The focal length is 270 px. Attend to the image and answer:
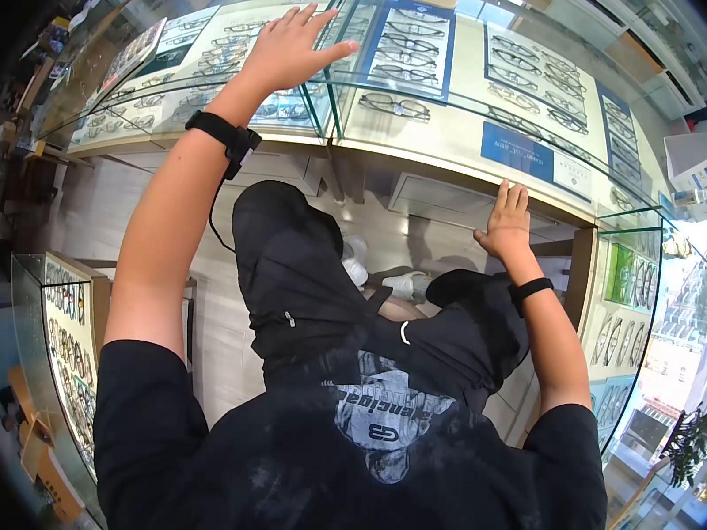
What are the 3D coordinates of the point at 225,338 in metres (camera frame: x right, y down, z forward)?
(-0.648, 0.362, 1.217)

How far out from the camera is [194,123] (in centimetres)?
20.9

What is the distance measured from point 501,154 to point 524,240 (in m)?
0.198

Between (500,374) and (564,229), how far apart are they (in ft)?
1.667

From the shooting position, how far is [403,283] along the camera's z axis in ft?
2.920

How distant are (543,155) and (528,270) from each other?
0.974ft

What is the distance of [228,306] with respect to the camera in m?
1.224

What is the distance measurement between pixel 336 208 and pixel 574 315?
1.006 meters

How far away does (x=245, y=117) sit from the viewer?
0.795 feet

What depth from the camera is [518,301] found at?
396 mm

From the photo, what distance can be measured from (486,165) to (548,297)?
0.928ft

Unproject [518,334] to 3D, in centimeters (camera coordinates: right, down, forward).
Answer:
(35.1, 14.8, 49.1)

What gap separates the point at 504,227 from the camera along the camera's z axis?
431mm

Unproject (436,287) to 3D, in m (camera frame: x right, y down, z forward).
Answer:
(0.253, 0.069, 0.802)

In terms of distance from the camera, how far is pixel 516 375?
700mm

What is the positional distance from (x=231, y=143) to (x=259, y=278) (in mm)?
292

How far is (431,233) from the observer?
1.120m

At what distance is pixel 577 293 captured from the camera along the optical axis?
19.36 inches
